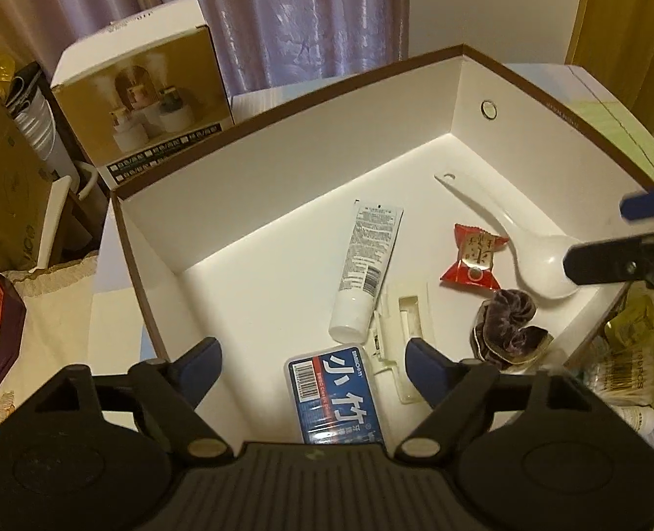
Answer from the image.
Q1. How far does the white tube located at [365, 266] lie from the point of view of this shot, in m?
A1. 0.280 m or so.

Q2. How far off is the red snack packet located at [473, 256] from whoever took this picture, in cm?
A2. Somewhere near 27.5 cm.

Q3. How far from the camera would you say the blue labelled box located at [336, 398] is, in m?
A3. Approximately 0.221 m.

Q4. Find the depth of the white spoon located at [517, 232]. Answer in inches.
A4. 11.9 in, roughly.

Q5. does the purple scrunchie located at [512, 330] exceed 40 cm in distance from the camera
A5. No.

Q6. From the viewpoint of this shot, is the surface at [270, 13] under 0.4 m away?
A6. No.

